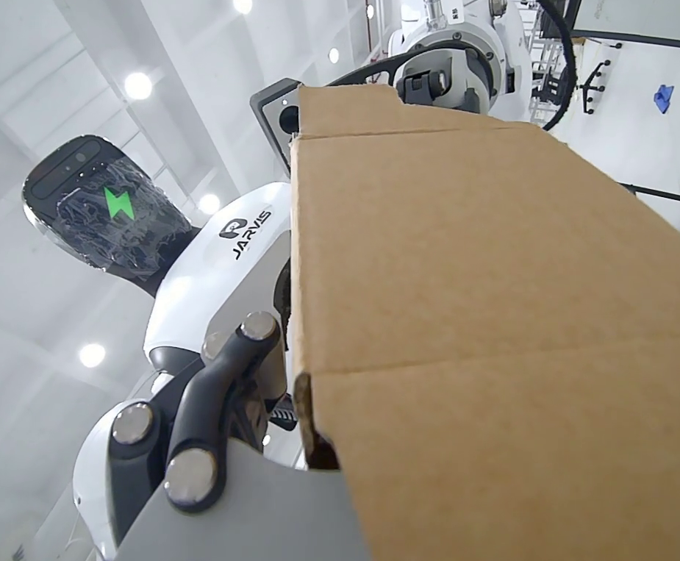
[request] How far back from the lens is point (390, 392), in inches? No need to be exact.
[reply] Roughly 2 inches from the viewpoint.
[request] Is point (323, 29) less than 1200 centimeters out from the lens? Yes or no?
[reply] yes
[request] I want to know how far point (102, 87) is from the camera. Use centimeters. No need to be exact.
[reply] The depth is 357 centimeters.
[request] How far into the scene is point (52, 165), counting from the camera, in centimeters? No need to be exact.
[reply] It's roughly 45 centimeters from the lens.
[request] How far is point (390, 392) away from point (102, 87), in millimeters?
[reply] Best guess: 4899 millimeters.
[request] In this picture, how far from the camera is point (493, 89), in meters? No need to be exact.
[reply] Around 0.23 meters.
